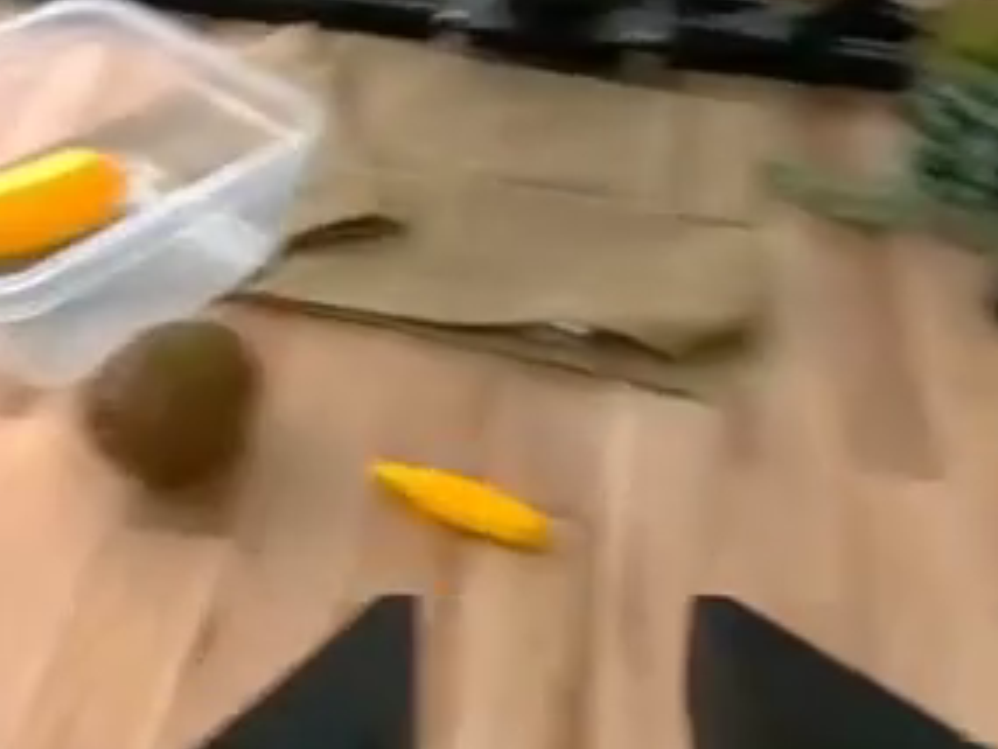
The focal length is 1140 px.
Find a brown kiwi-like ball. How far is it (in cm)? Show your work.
Position in the image: (169, 393)
Edges: (118, 464), (241, 340)
Size in the image = √((241 − 118)² + (464 − 340)²) = 175 px
Real size ≈ 6.2 cm
Depth = focal length × real size ÷ size in the image = 1140 × 6.2 ÷ 175 = 40.4 cm
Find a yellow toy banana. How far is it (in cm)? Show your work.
Position in the image: (467, 502)
Edges: (374, 474), (547, 531)
Size in the image = √((547 − 374)² + (531 − 474)²) = 182 px
Real size ≈ 6.6 cm
Depth = focal length × real size ÷ size in the image = 1140 × 6.6 ÷ 182 = 41.3 cm
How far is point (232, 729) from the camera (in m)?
0.08
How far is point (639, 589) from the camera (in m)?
0.40
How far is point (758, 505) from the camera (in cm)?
42.6
